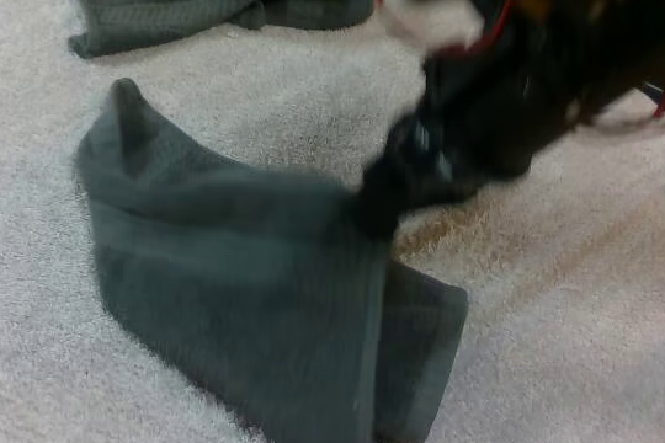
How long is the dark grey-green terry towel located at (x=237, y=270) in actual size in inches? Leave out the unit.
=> 9
